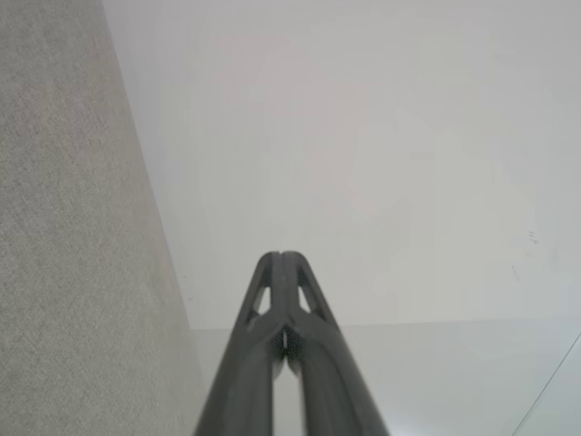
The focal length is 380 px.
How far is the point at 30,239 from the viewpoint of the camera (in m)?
0.21

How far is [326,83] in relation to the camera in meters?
0.51

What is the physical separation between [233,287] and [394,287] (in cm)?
30.7

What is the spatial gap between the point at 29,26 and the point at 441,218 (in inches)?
22.79

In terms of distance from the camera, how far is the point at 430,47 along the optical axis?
47.0cm

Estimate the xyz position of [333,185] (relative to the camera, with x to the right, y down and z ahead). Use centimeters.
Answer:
(6.6, -5.2, 59.8)

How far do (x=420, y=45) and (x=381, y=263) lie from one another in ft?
1.20

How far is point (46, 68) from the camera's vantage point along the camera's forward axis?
232mm

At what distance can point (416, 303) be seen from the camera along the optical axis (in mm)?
740

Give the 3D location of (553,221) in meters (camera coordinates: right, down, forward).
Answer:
(0.420, 0.005, 0.615)

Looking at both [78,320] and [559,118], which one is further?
[559,118]

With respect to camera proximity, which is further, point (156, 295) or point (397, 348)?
point (397, 348)

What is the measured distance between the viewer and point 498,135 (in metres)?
0.53

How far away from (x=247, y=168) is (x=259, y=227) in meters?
0.12

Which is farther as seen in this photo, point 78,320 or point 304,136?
point 304,136

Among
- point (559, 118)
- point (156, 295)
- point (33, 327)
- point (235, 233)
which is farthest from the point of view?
point (235, 233)

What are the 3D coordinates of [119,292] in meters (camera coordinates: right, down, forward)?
(-0.145, 0.063, 0.322)

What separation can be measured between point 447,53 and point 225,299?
1.908ft

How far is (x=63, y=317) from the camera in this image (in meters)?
0.24

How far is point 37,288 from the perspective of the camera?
218 millimetres

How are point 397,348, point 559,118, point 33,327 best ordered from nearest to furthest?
point 33,327 → point 559,118 → point 397,348

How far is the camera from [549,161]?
0.55 m

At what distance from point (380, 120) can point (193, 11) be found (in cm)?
28.5
